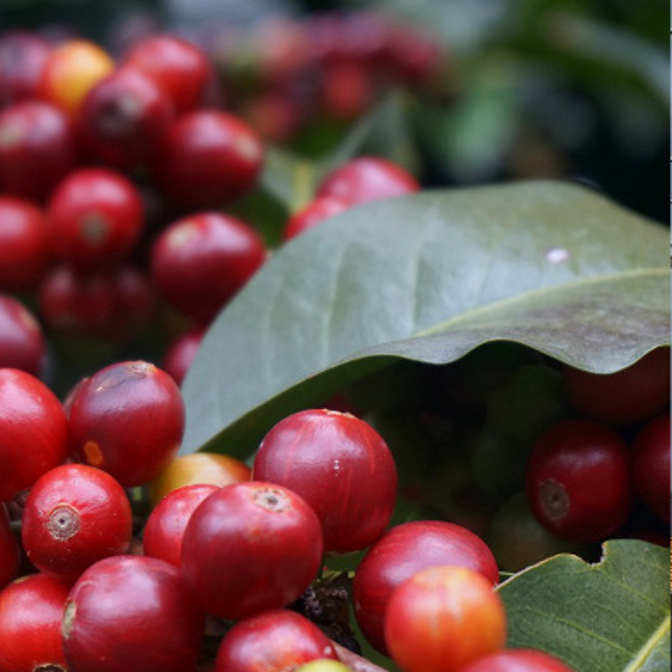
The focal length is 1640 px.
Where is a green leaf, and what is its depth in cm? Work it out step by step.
Pixel: (428, 299)
Endpoints: (193, 364), (667, 237)
Span in pixels = sqrt((667 - 193)^2 + (364 - 237)^2) = 491 px
Actual span ≈ 6.5 cm
Distance = focal length * actual span / span in pixels = 1640 * 6.5 / 491 = 21.7 cm
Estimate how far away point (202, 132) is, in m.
0.278
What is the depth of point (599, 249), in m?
0.219
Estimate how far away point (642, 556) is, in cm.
18.1
